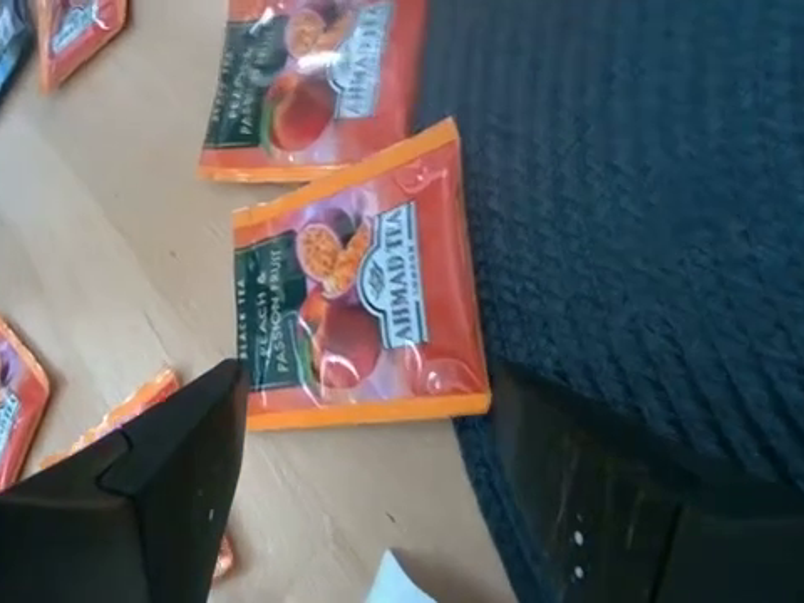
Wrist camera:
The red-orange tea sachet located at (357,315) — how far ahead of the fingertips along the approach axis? 2.5 centimeters
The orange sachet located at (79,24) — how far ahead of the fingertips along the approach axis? 17.4 centimeters
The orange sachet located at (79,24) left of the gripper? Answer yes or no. yes
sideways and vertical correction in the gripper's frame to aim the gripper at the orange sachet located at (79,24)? 12.1 centimeters to the left, 8.6 centimeters up
